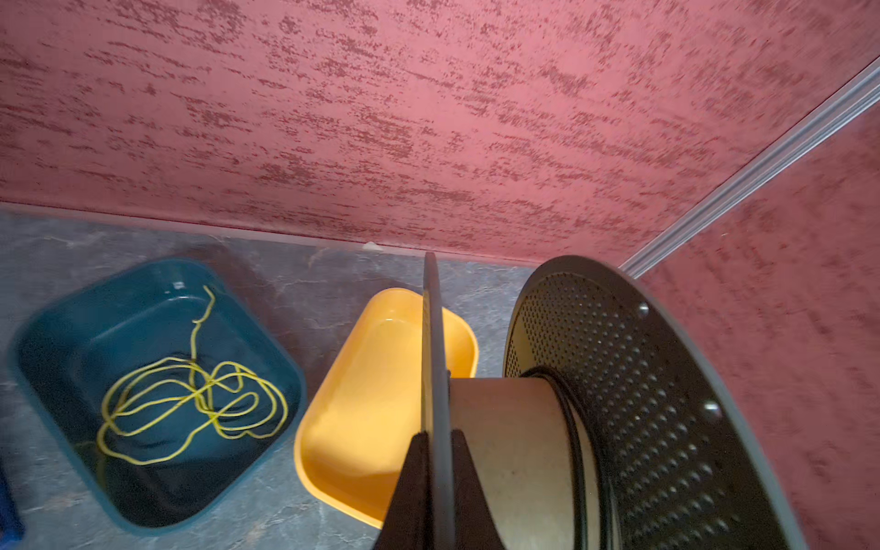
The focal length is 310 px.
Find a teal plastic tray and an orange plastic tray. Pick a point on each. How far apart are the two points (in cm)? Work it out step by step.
Teal plastic tray: pixel (123, 323), depth ~ 35.4 cm
Orange plastic tray: pixel (362, 420), depth ~ 38.9 cm
Offset in the image plane ~ 29.0 cm
Depth offset = 38.9 - 35.4 = 3.5 cm
Distance = sqrt(offset in the image plane**2 + depth offset**2) = sqrt(29.0**2 + 3.5**2) = 29.2 cm
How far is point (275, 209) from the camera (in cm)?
47.9
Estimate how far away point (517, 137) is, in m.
0.43
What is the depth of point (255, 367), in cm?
37.7
